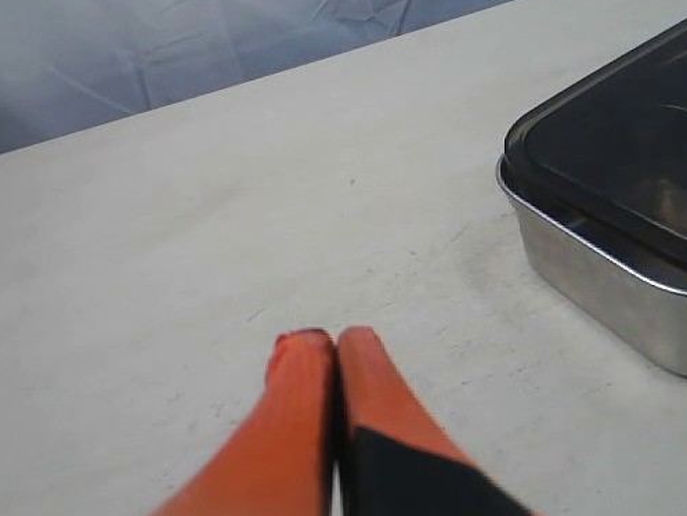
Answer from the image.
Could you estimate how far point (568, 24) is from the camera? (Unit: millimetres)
About 617 millimetres.
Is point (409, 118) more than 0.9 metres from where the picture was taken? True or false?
False
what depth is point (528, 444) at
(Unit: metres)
Depth: 0.307 metres.
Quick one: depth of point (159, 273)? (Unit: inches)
About 18.2 inches from the camera.
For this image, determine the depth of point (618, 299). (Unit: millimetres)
The depth is 304 millimetres.
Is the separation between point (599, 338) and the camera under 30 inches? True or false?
True
